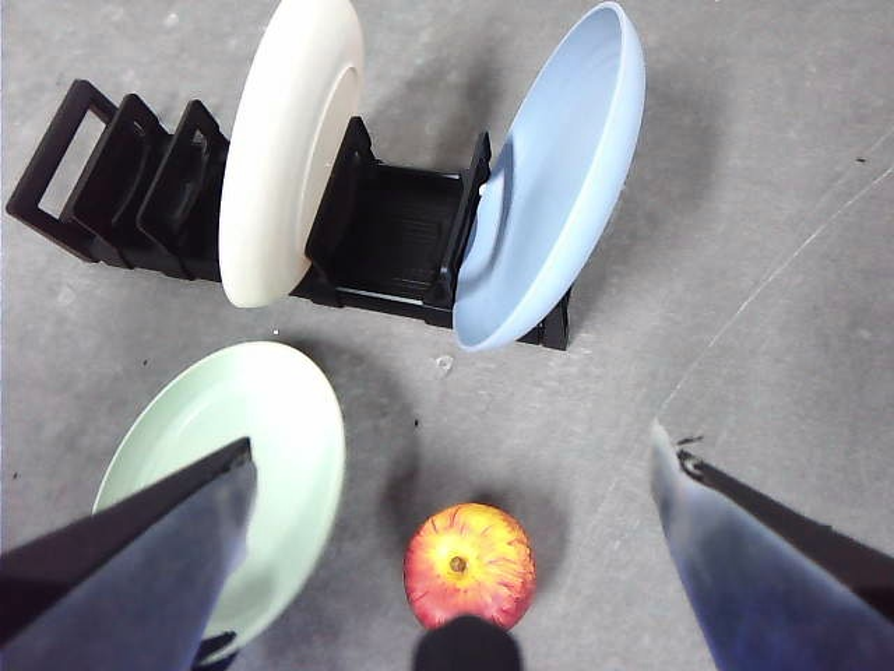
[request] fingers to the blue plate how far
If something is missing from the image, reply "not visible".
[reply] About 27.7 centimetres
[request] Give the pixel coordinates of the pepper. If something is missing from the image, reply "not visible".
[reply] not visible
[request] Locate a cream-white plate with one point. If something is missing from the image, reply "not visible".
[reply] (x=287, y=147)
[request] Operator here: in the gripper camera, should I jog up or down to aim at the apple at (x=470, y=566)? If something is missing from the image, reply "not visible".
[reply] Down
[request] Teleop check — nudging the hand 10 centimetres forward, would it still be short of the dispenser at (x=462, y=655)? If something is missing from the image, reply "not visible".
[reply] not visible
